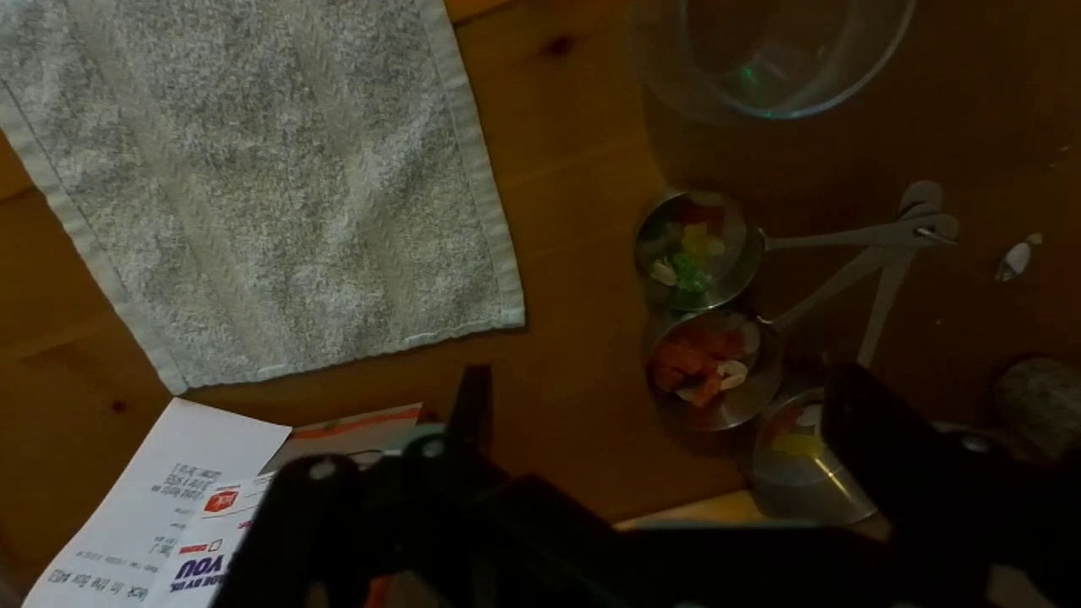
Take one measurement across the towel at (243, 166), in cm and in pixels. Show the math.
True size ≈ 23.3 cm
Edge pixels: (51, 207), (478, 117)
Size in the image = sqrt((478 - 51)^2 + (207 - 117)^2) = 436 px
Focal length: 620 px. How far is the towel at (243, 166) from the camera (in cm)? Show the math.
Depth = focal length * true size / size in the image = 620 * 23.3 / 436 = 33.1 cm
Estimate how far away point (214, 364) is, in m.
0.361
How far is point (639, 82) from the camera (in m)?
0.302
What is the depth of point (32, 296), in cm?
35.2
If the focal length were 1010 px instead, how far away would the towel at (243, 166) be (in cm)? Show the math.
Depth = focal length * true size / size in the image = 1010 * 23.3 / 436 = 54.0 cm
